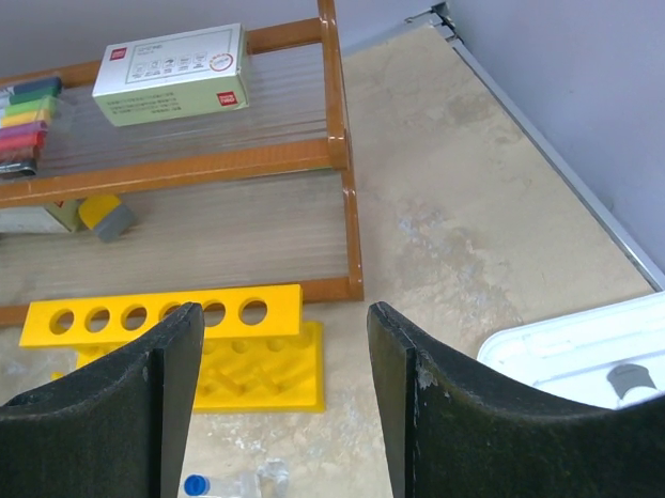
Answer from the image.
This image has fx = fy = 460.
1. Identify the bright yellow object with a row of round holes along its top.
It is a plastic rack that looks like a test tube holder.
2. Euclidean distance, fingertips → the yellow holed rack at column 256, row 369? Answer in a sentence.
It measures 0.258 meters.
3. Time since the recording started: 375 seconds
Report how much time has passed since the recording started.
375 seconds have passed since the recording started.
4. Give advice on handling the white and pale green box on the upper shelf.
Grip it gently by its sides so the carton isn't crushed, and keep it level while lifting it off the shelf.
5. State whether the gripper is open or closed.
It is open.
